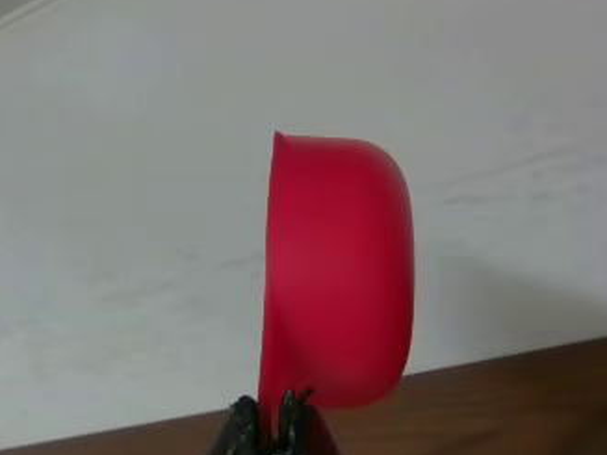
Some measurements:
1. Who's closer to the camera, the spot at (271, 77) or the spot at (49, 396)?
the spot at (271, 77)
2. Of the two, the spot at (0, 147) and the spot at (95, 442), which is closest to the camera?
the spot at (0, 147)
3. Camera-to-spot at (364, 56) range?
36.8 centimeters
4. How much distance separates the camera from the spot at (468, 125)?
38.3 centimeters
5. From where this photo was taken, how far away is the spot at (225, 253)?
44.8 centimeters
